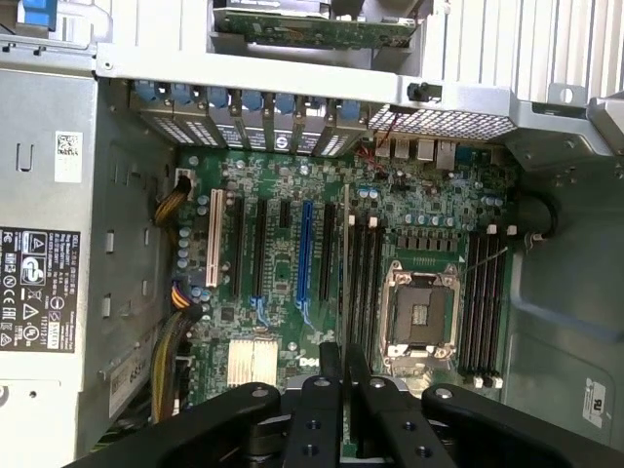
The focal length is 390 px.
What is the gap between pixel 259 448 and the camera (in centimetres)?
9.6

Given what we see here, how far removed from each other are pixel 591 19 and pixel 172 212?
0.468 meters

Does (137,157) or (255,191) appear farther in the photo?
(255,191)

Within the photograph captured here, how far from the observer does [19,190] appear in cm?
19.4

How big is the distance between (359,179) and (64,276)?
0.249 meters

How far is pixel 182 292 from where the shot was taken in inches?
12.47

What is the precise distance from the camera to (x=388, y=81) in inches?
8.17

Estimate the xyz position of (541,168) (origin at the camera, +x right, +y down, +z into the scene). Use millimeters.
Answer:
(186, -57, 306)

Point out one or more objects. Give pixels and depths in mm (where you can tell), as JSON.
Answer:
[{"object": "ram", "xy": [345, 264]}, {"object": "CPU socket", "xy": [422, 311], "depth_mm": 369}, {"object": "motherboard", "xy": [282, 274], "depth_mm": 358}]

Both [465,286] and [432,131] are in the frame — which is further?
[465,286]

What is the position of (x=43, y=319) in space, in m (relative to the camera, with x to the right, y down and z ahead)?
(-0.140, 0.042, 0.198)

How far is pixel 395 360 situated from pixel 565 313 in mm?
149

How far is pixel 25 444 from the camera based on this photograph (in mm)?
201

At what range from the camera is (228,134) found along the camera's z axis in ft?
0.955

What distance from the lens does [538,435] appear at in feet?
0.267

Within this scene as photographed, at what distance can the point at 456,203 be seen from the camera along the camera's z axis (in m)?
0.370

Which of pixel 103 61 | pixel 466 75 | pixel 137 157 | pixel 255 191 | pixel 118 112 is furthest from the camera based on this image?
pixel 466 75

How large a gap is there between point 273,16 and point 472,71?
0.717ft
